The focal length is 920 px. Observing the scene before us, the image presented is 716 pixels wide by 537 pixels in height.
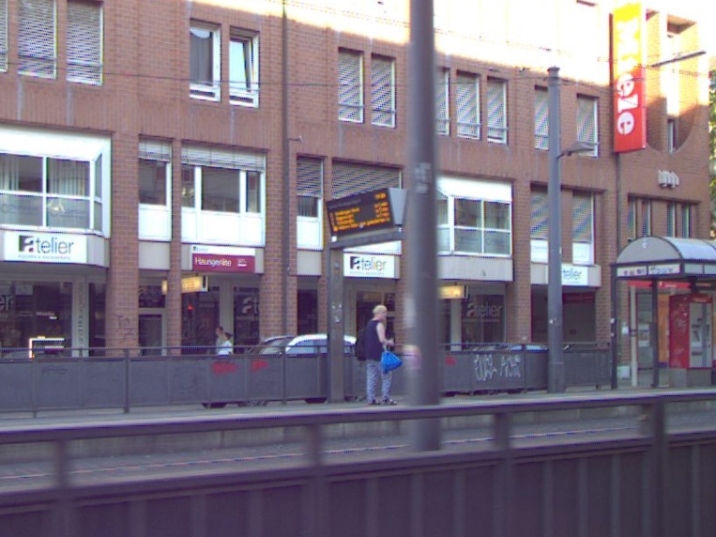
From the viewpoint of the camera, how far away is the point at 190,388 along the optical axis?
14200 millimetres

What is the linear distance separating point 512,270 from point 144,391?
66.7ft

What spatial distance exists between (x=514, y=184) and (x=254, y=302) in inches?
384

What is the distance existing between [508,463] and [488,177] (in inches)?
890

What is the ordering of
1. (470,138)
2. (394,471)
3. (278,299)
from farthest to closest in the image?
(470,138) > (278,299) > (394,471)

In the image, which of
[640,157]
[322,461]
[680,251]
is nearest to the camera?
[322,461]

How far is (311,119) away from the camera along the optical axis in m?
27.1

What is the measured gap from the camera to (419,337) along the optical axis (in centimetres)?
283

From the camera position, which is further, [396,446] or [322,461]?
[396,446]

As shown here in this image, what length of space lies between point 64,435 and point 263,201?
52.4 feet

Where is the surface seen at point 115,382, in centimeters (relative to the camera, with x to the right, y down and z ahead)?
(-360, 163, 1337)

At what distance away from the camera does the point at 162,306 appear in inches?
1097

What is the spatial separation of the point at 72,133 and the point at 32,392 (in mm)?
11624

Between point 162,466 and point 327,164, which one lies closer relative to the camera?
point 162,466

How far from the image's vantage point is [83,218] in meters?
22.7

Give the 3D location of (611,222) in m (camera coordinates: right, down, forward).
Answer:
(9.03, -1.58, 35.51)

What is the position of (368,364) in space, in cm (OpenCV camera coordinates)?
(14, 152, 1527)

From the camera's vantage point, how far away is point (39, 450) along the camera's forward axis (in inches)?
408

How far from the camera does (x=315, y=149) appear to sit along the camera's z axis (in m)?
27.3

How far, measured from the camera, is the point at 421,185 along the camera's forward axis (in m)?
2.88

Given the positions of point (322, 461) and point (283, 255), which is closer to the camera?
point (322, 461)

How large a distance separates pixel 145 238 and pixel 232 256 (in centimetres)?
261

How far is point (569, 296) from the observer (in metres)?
43.0
